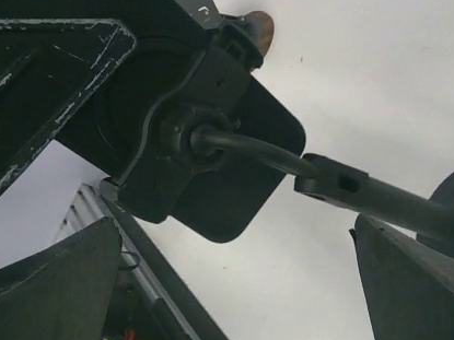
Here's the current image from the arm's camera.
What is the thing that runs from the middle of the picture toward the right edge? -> It is a dark, curved arm or tube that joins a thicker section on the right.
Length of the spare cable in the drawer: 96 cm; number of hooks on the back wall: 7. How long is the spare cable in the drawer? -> The spare cable in the drawer is 96 cm long.
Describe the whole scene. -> A dark device with flat, rounded panels and a jointed arm fills much of the view above a pale, plain surface. A scuffed black edge shows at the upper left, a grey ridged item sits at the lower left, and dark gripper fingers reach in from the bottom corners.
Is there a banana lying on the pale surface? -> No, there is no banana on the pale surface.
Sideways adjustment for the point seen at (388, 199)? Measure in centimeters. -> right 7.0 centimeters
Where along the depth axis is the point seen at (388, 199), counting from the camera? Measure in centimeters. -> 20.0 centimeters
